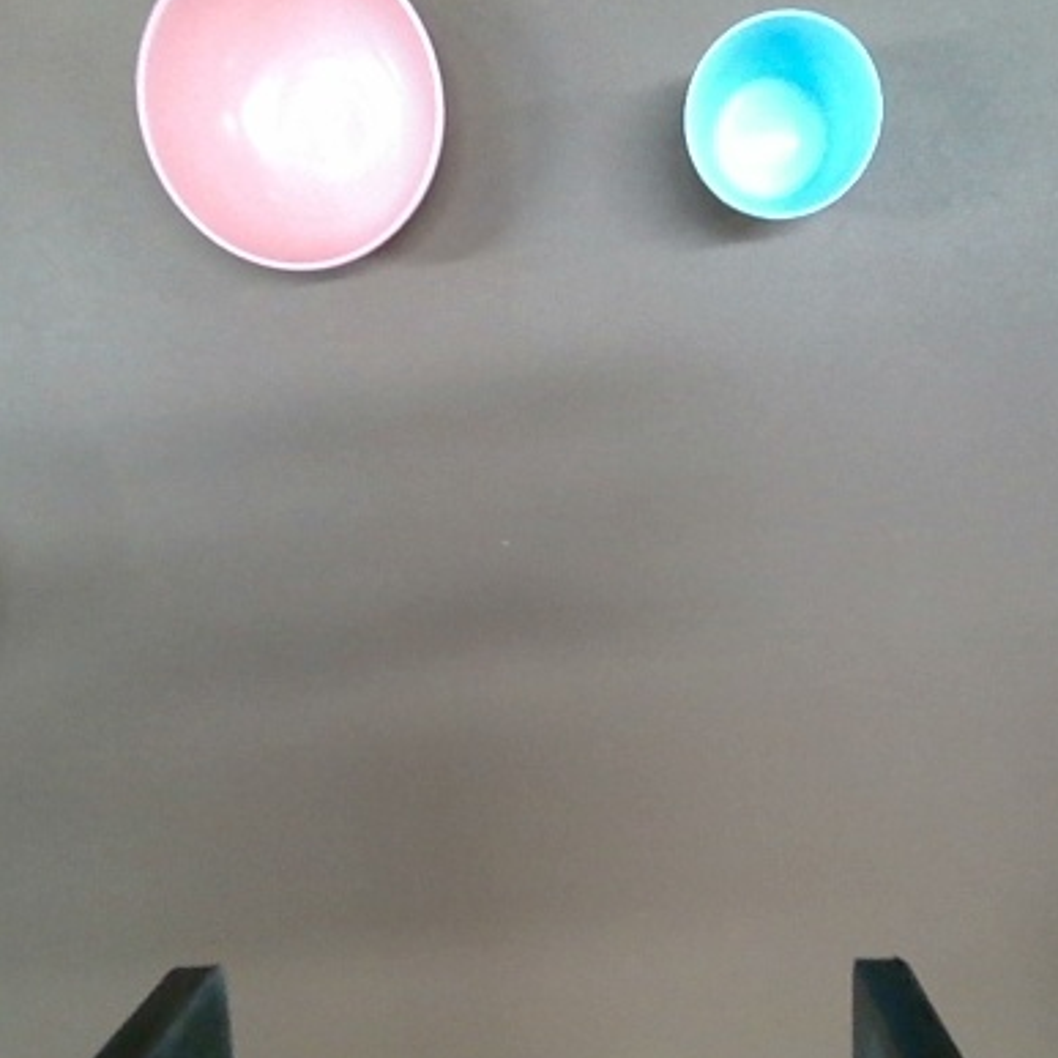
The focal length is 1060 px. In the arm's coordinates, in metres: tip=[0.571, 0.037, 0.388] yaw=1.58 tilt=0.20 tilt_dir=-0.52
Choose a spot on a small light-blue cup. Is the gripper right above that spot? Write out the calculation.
Small light-blue cup: pixel (783, 107)
Spot straight below the gripper: (666, 484)
Error right in the picture ≈ 0.054 m
Error up in the picture ≈ 0.178 m
Picture right, in the arm's axes = (cos(yaw), sin(yaw)) = (cos(1.58), sin(1.58)) = (-0.009, 1.000)
Picture up, in the arm's axes = (-sin(yaw), cos(yaw)) = (-1.000, -0.009)
Move = error right × picture right + error up × picture up = 0.054 × (-0.009, 1.000) + 0.178 × (-1.000, -0.009) = (-0.178, 0.052) m
Goal = tip + move = (0.571, 0.037) + (-0.178, 0.052) = (0.393, 0.089) m
Distance to move = √((-0.178)² + 0.052²) = 0.185 m
Lined up (within 0.02 m)? 0.185 ≥ 0.02, so no
